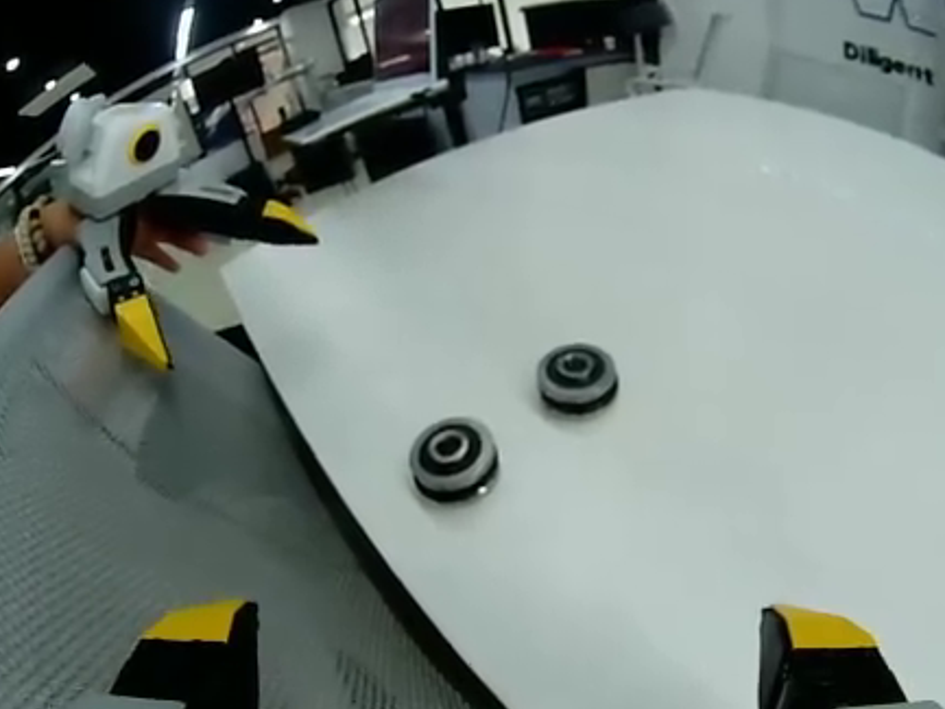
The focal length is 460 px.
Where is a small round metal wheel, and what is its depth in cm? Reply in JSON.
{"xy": [452, 454], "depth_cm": 21.3}
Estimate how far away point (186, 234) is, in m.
0.258
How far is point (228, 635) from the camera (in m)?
0.074
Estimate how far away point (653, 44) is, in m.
1.927
